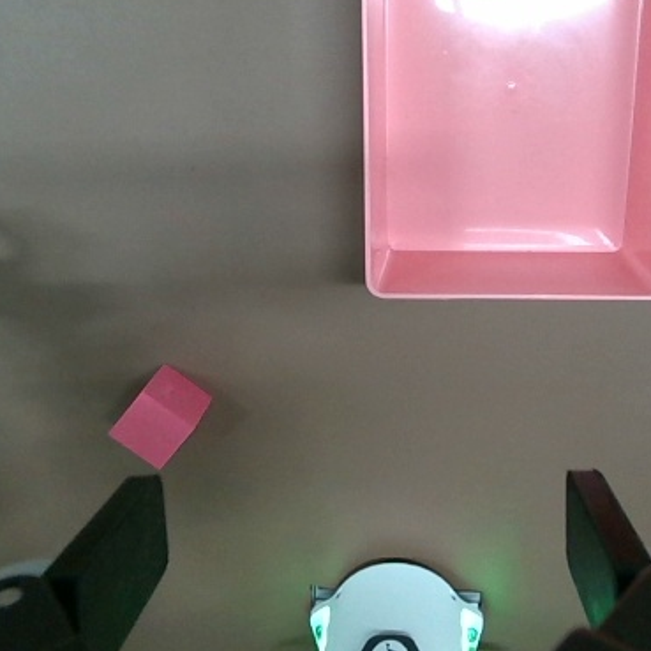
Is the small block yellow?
No, it's pink.
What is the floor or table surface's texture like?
Plain and smooth-looking
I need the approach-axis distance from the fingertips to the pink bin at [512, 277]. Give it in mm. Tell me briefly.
Close to 419 mm.
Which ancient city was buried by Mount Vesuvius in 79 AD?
Pompeii was buried by the eruption of Mount Vesuvius in 79 AD.
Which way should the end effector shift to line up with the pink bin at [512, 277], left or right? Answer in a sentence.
For the pink bin at [512, 277], it's right.
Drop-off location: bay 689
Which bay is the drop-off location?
The drop-off location is bay 689.
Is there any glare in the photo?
Yes, a bright reflection shows near the top right.
